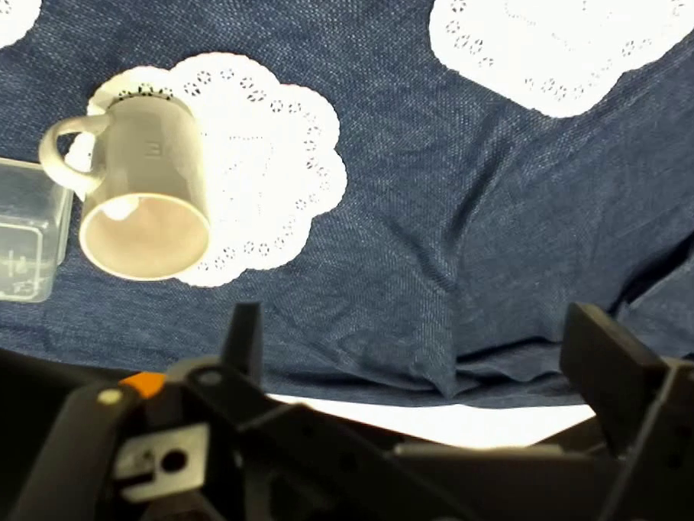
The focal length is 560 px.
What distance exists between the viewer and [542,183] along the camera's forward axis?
0.628 metres

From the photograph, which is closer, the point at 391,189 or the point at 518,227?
the point at 391,189

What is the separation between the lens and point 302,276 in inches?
26.02

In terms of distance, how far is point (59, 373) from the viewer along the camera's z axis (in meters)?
1.137

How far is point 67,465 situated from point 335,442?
43 mm

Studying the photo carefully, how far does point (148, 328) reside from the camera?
67.4 cm

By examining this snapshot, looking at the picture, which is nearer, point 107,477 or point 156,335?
point 107,477

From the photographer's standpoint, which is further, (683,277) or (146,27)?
(683,277)

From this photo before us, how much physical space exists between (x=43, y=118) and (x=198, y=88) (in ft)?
0.406

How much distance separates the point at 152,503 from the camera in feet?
0.359

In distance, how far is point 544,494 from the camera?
0.089 m

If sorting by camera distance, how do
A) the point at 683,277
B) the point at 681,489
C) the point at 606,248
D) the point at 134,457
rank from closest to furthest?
the point at 681,489 < the point at 134,457 < the point at 606,248 < the point at 683,277

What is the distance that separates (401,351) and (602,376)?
0.714 m

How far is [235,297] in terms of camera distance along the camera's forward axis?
0.663m

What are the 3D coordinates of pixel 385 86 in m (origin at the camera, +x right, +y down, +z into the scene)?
(0.032, -0.148, 0.482)

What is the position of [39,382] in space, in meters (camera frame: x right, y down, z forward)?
(-0.620, 0.246, 1.088)

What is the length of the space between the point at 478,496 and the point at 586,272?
77.0 centimetres

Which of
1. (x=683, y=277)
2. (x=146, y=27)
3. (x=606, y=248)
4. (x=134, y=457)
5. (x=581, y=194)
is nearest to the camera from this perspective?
(x=134, y=457)

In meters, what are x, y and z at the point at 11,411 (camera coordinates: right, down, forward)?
(-0.635, 0.286, 1.020)

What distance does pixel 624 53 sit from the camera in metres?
0.518

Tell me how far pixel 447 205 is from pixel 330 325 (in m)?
0.242

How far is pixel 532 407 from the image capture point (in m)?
1.070

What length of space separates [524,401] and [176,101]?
81.8cm
